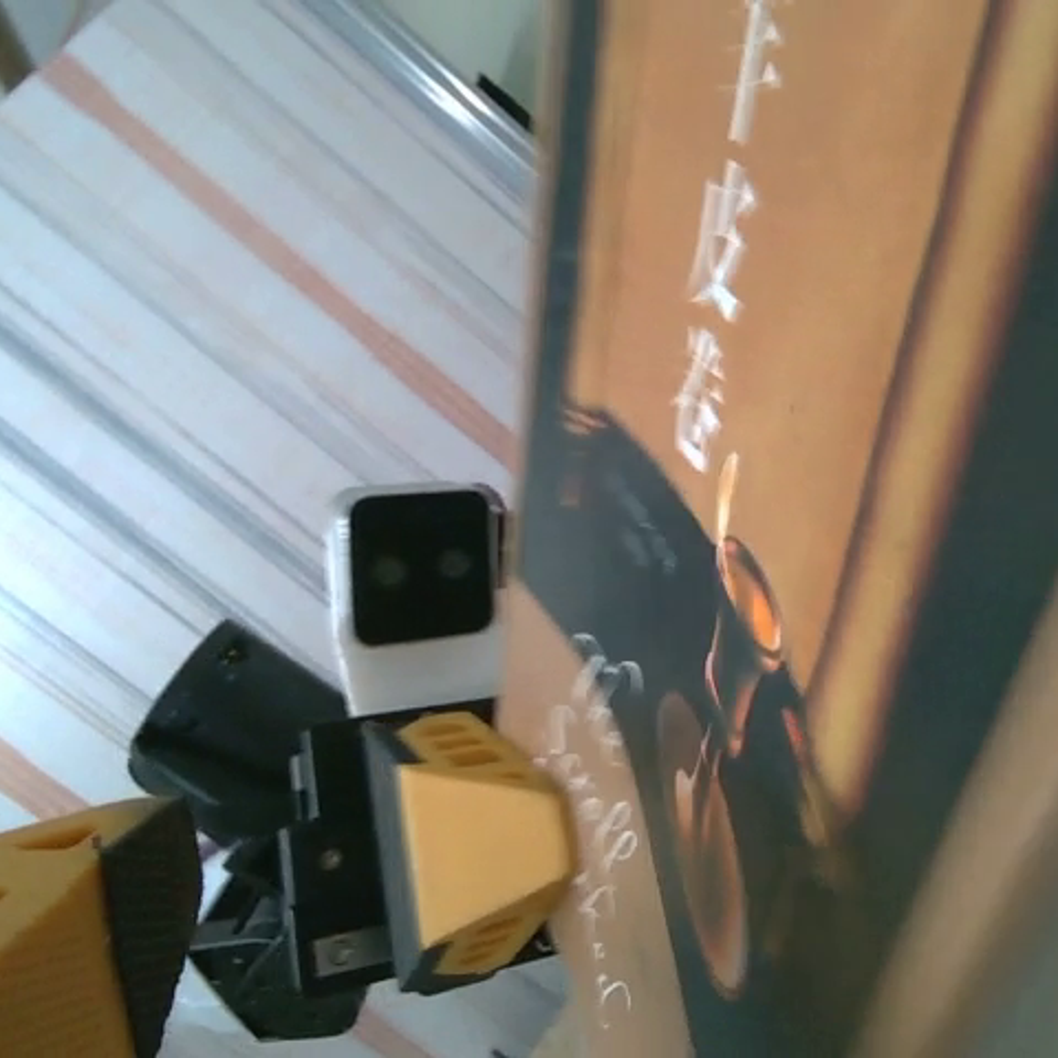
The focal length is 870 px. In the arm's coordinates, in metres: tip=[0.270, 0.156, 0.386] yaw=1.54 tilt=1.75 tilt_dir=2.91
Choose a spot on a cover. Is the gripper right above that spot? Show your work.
Cover: pixel (880, 441)
Spot straight below the gripper: (740, 1010)
Gap right in the image ≈ 0.052 m
Gap up in the image ≈ -0.012 m, ignoring height (the point only appears above the landing spot because of the viewpoint)
Image right, in the arm's axes = (cos(yaw), sin(yaw)) = (cos(1.54), sin(1.54)) = (0.031, 1.000)
Image up, in the arm's axes = (-sin(yaw), cos(yaw)) = (-1.000, 0.031)
Move = gap right · image right + gap up · image up = 0.052 · (0.031, 1.000) + (-0.012) · (-1.000, 0.031) = (0.014, 0.052) m
Target = tip + move = (0.270, 0.156) + (0.014, 0.052) = (0.284, 0.208) m
Length of the move = √(0.014² + 0.052²) = 0.054 m
Lined up (within 0.02 m)? 0.054 ≥ 0.02, so no
